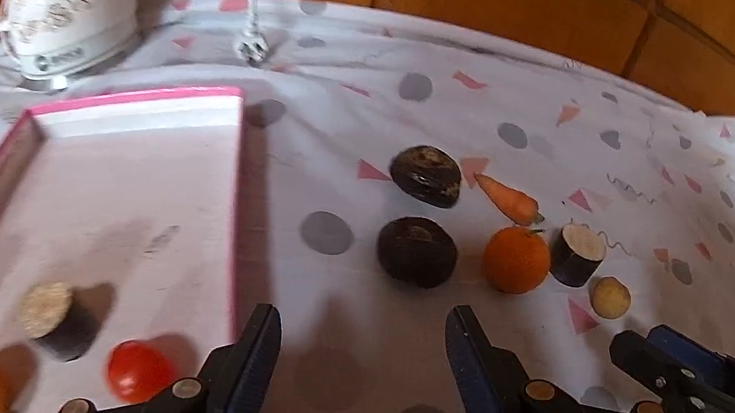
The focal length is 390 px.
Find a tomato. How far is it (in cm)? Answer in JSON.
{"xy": [139, 370], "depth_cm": 12.5}
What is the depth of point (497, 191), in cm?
26.8
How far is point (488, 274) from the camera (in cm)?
21.3
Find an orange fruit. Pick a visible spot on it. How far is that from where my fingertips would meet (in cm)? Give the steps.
Where the fingertips would meet: at (360, 311), depth ≈ 13.1 cm
Orange fruit: at (515, 260), depth ≈ 20.0 cm
Forward = object depth − fingertip depth = 20.0 − 13.1 = 6.9 cm
Right of the fingertips ≈ 8.4 cm
Down from the fingertips ≈ -0.7 cm
Straight-line distance = √(forward² + right² + down²) = √(6.9² + 8.4² + (-0.7)²) = 10.9 cm
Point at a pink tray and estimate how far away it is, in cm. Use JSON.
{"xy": [110, 197], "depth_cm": 20.9}
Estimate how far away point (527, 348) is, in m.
0.191
